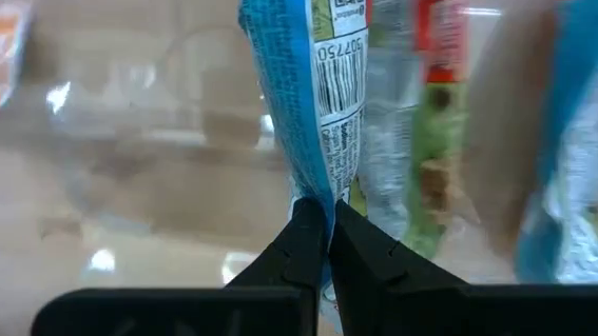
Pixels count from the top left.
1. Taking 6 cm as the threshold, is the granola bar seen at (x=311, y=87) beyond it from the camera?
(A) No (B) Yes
(B) Yes
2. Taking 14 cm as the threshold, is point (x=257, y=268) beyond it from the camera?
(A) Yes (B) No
(B) No
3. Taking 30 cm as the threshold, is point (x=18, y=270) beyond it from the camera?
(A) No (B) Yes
(A) No
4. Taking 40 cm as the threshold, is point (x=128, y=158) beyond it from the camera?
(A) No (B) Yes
(A) No
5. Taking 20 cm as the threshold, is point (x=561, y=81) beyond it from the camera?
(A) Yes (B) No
(B) No
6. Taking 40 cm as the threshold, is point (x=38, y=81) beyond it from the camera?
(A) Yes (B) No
(B) No
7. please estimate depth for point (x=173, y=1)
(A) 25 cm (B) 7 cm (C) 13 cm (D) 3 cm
(C) 13 cm
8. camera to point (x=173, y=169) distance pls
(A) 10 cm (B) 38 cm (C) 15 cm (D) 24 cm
(C) 15 cm
